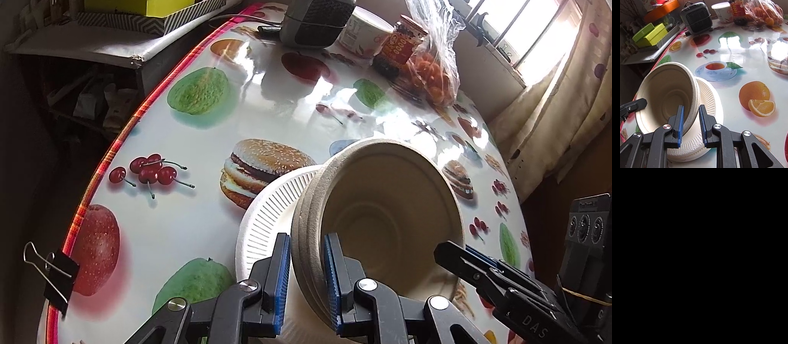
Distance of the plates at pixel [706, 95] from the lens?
about 7.1 inches
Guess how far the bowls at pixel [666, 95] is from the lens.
about 7.3 inches
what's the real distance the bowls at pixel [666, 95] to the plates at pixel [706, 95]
about 3.1 inches
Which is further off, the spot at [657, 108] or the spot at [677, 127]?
the spot at [657, 108]
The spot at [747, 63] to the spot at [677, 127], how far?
about 8.4 inches
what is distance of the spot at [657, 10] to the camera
about 18.0 inches
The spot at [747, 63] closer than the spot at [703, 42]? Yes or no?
yes
